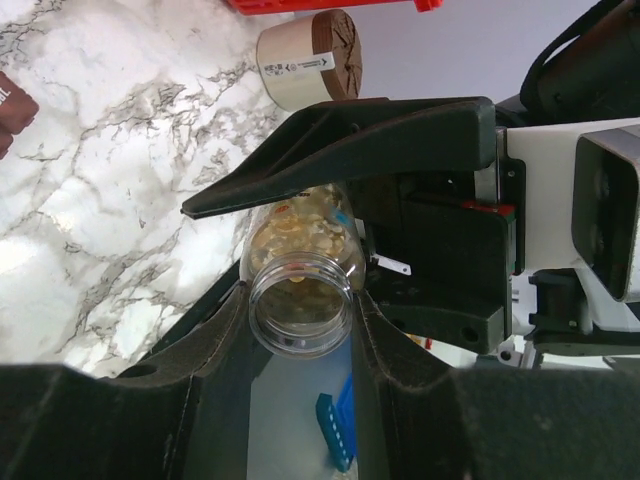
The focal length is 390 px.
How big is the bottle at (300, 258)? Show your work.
Real size ~ 6.4 cm
Endpoints: (289, 199), (320, 355)
Size in the image = sqrt((320 - 289)**2 + (355 - 199)**2) = 159 px
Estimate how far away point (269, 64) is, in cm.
51.6
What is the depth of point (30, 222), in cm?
27.7
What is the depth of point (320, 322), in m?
0.138
